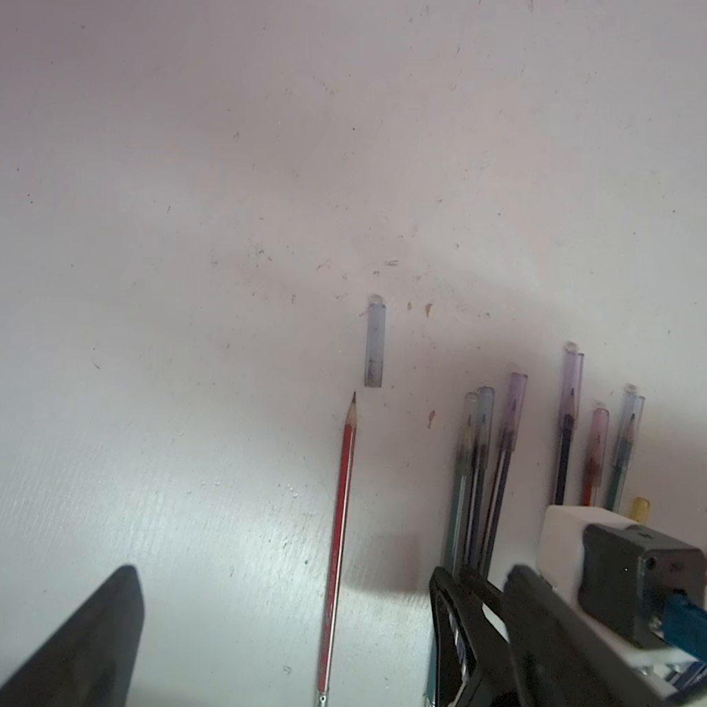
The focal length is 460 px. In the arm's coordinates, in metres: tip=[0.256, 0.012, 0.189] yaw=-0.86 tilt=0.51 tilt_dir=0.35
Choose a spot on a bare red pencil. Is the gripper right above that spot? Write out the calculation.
Bare red pencil: at (349, 430)
Spot straight below the gripper: (262, 427)
Offset right in the picture ≈ 0.051 m
Offset up in the picture ≈ -0.003 m
Picture right, in the arm's axes = (cos(yaw), sin(yaw)) = (cos(-0.86), sin(-0.86)) = (0.652, -0.758)
Picture up, in the arm's axes = (-sin(yaw), cos(yaw)) = (0.758, 0.652)
Move = offset right * picture right + offset up * picture up = 0.051 * (0.652, -0.758) + (-0.003) * (0.758, 0.652) = (0.031, -0.041) m
Goal = tip + move = (0.256, 0.012) + (0.031, -0.041) = (0.287, -0.029) m
Length of the move = sqrt(0.031^2 + (-0.041)^2) = 0.051 m
Lined up (within 0.02 m)? 0.051 >= 0.02, so no
